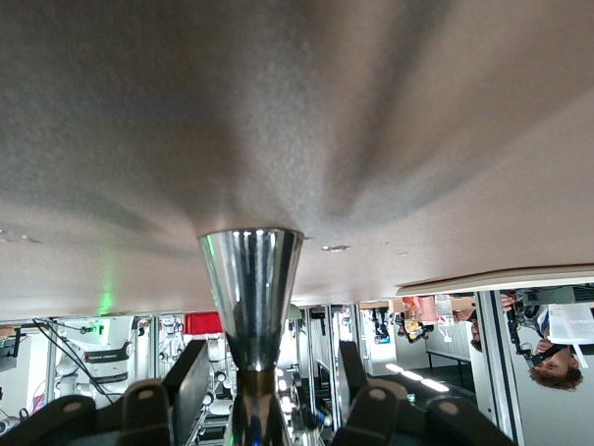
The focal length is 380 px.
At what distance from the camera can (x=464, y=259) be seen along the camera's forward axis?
0.907 ft

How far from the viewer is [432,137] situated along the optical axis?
2.81 inches

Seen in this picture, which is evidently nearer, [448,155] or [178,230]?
[448,155]

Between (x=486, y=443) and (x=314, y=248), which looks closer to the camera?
(x=486, y=443)

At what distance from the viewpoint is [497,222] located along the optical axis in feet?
0.509

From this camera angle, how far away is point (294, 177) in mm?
87

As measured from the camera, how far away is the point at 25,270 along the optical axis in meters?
0.195

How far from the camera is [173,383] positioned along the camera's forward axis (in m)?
0.122

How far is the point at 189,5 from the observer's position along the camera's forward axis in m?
0.038

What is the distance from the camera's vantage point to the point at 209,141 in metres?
0.067

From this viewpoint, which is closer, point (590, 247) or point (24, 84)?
point (24, 84)

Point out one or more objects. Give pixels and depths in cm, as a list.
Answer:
- shiny metal cup (251, 296): 13.5 cm

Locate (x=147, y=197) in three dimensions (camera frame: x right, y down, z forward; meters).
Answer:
(-0.037, -0.006, 0.095)

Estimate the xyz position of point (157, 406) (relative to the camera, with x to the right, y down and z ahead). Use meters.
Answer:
(-0.040, 0.053, 0.107)

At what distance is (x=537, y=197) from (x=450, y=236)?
0.059 metres

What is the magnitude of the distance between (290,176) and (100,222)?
6.5 centimetres

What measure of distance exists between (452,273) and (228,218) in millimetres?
363

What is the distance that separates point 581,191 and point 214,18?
123 mm
